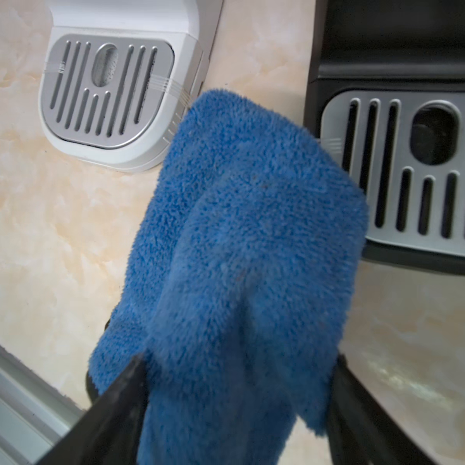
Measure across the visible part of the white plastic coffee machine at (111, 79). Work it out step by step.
Actual size ≈ 11.2 cm
Endpoints: (43, 73), (199, 88)
Size in pixels = √((199 − 43)² + (88 − 73)²) = 157 px
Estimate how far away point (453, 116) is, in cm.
12.1
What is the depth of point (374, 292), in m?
0.14
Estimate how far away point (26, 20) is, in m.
0.23
